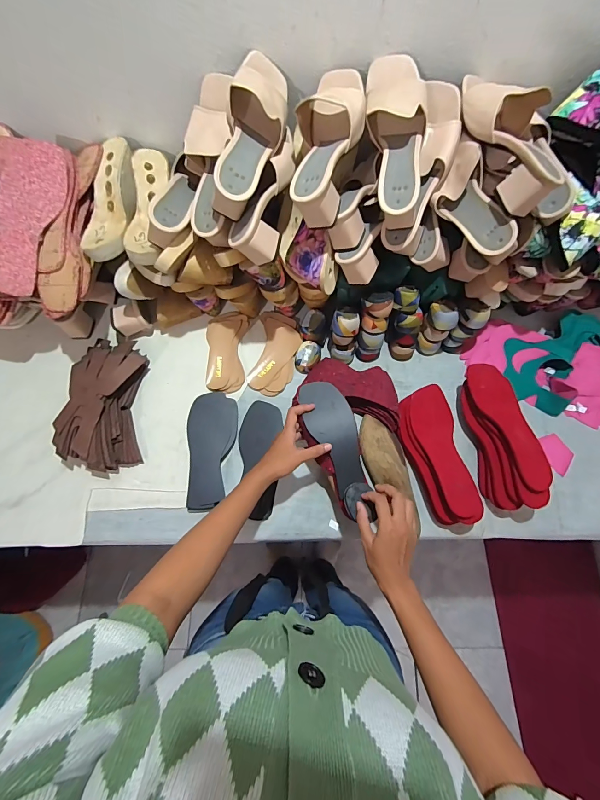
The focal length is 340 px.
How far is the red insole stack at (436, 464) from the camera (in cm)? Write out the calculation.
Opposite edges: (416, 390), (463, 526)
Physical span ~ 26.6 cm
Apparent span = sqrt((463 - 416)**2 + (526 - 390)**2) = 144 px
Depth = focal length * physical span / apparent span = 340 * 26.6 / 144 = 62.8 cm
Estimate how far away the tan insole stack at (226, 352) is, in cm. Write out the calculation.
Opposite edges: (232, 312), (224, 393)
Physical span ~ 17.3 cm
Apparent span = sqrt((232 - 224)**2 + (393 - 312)**2) = 81 px
Depth = focal length * physical span / apparent span = 340 * 17.3 / 81 = 72.6 cm
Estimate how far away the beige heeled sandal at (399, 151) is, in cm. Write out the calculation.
Opposite edges: (395, 55), (395, 229)
Physical span ~ 25.9 cm
Apparent span = 229 - 55 = 174 px
Depth = focal length * physical span / apparent span = 340 * 25.9 / 174 = 50.6 cm
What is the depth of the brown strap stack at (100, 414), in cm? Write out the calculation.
Opposite edges: (100, 340), (100, 473)
Physical span ~ 25.8 cm
Apparent span = 473 - 340 = 133 px
Depth = focal length * physical span / apparent span = 340 * 25.8 / 133 = 66.0 cm
